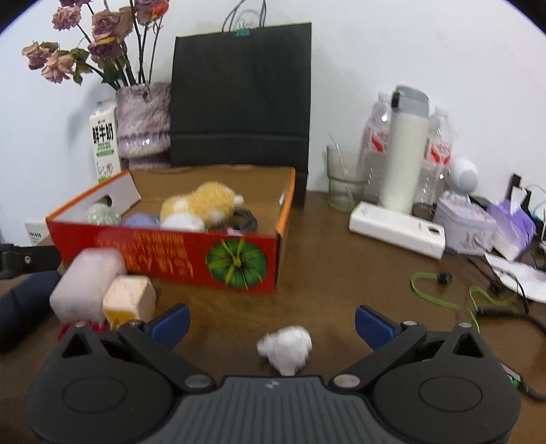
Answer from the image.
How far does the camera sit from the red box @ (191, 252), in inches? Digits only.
9.1
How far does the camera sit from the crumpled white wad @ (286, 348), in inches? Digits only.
7.0
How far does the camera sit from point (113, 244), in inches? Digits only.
9.4
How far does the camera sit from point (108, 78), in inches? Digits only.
13.2
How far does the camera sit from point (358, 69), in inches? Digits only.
15.5
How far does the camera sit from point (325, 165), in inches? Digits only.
20.0
